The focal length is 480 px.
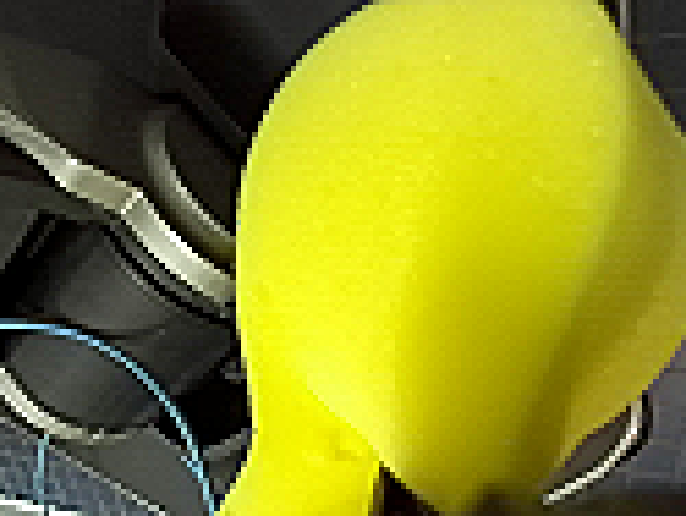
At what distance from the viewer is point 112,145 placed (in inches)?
7.99

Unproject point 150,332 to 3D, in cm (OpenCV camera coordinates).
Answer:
(-9.3, 3.6, 23.1)

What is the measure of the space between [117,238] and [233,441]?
0.574ft

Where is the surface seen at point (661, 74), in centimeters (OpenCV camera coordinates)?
(30.5, -17.6, 45.7)

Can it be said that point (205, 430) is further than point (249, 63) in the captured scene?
Yes

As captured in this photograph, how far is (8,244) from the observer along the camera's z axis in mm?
209

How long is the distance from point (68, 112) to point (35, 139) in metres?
0.020

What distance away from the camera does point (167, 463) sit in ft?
1.200

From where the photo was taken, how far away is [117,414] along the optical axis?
0.275 meters

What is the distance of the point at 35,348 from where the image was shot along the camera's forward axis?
9.95 inches

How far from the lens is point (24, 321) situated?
0.780 feet

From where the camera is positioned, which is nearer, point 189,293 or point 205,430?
point 189,293

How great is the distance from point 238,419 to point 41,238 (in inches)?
6.94

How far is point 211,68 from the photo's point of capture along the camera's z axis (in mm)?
238

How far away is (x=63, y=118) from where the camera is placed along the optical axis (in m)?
0.196

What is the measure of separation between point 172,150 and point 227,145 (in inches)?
1.32

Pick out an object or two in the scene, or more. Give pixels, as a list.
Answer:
- sponge (474, 249)

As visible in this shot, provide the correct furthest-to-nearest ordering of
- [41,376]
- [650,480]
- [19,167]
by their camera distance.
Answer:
1. [650,480]
2. [41,376]
3. [19,167]
